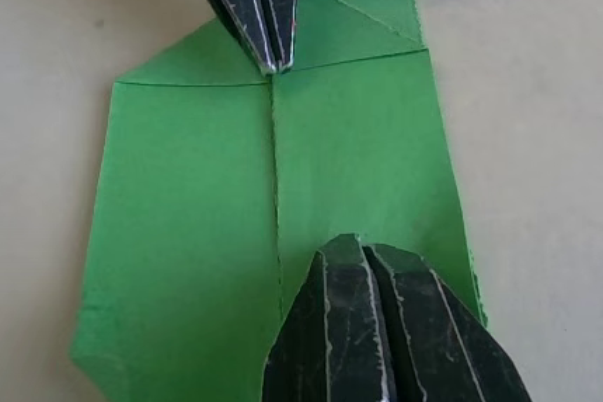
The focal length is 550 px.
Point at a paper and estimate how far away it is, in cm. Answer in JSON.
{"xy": [233, 172], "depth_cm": 11.2}
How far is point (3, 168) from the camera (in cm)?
11.4
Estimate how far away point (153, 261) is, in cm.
10.3
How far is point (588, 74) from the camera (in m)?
0.12
